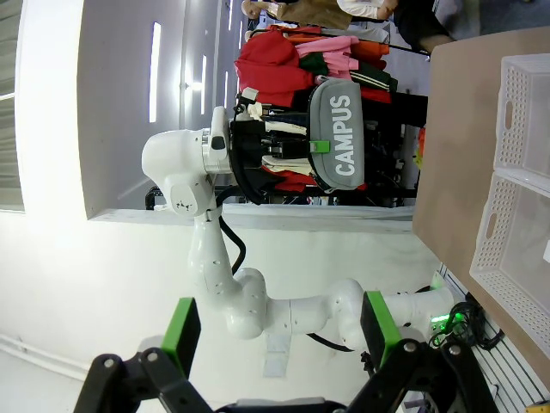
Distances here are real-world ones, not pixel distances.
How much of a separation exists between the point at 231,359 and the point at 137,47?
2.734m

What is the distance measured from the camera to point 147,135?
9.325 feet

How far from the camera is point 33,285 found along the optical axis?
198.2 centimetres

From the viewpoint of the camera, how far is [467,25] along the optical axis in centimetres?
156.5

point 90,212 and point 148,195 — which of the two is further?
point 148,195

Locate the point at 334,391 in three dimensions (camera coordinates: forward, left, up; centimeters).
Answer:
(232.7, -49.4, -152.4)

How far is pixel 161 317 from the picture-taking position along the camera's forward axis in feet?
6.757

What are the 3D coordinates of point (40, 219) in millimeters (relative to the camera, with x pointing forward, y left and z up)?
(1820, 1727, -51)

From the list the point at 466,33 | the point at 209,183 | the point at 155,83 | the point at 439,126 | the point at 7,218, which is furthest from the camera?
the point at 155,83

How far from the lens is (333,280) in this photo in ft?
6.637

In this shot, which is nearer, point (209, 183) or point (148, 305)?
point (209, 183)

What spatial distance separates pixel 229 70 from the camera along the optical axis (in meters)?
6.179

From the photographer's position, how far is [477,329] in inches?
27.73

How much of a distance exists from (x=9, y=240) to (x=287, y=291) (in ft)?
7.481

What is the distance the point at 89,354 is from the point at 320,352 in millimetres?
1977

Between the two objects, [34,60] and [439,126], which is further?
[34,60]

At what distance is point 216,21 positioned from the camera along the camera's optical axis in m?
4.979

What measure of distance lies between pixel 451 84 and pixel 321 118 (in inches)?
17.49

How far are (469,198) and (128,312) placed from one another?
223.8 cm

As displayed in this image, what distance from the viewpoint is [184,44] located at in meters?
3.553

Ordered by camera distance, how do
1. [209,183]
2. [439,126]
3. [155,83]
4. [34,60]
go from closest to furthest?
[209,183] → [439,126] → [34,60] → [155,83]

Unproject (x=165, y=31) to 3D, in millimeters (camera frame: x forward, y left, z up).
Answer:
(2870, 1222, 1989)

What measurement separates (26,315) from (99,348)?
2.700 feet
